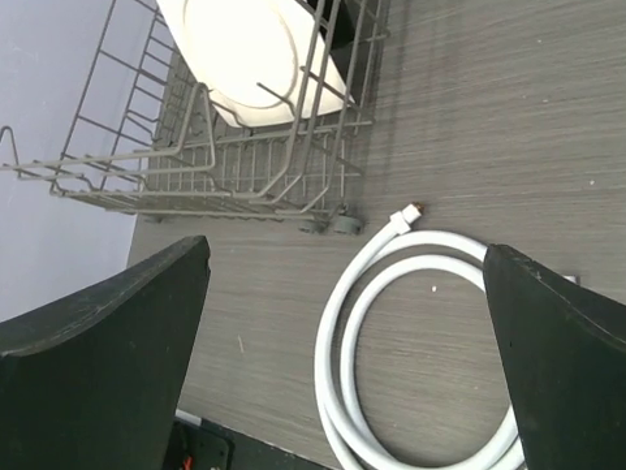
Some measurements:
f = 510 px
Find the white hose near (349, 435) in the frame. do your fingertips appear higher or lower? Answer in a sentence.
In the frame, the fingertips appear higher than the white hose near (349, 435).
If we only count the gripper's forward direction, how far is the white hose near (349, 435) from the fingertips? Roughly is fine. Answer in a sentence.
The along-axis distance from the fingertips to the white hose near (349, 435) works out to 2 in.
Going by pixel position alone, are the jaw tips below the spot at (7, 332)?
No.
